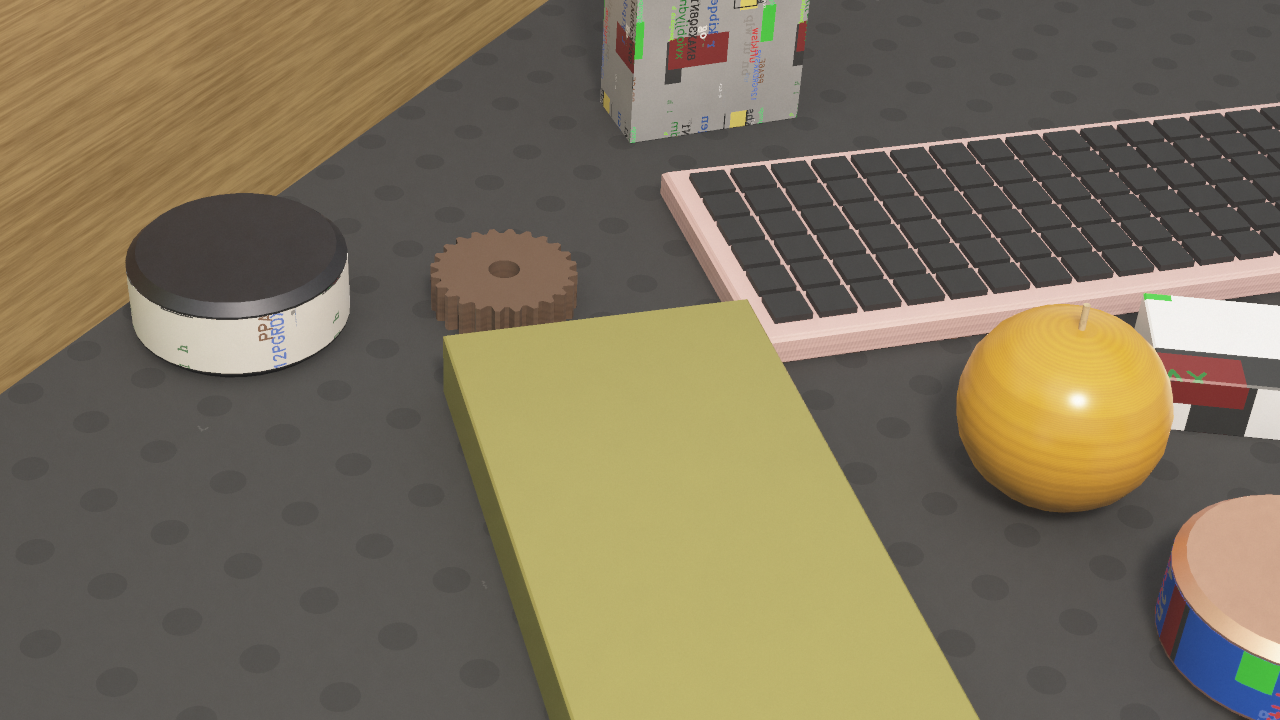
Q: what depth is the gear at pixel (502, 282) at
A) 204 mm
B) 400 mm
C) 1539 mm
D) 784 mm
A: D
Q: From the camera, how far is the can at pixel (238, 284)?
A) 438 mm
B) 742 mm
C) 259 mm
D) 153 mm
A: B
Q: What's the depth of pixel (657, 559) in this frame?
A) 214 mm
B) 1112 mm
C) 370 mm
D) 642 mm
A: D
Q: Find the depth of pixel (926, 152).
A) 1580 mm
B) 275 mm
C) 492 mm
D) 882 mm
A: D
Q: How far into the scene is pixel (762, 260), counting from the camera?
A) 805 mm
B) 1295 mm
C) 501 mm
D) 311 mm
A: A
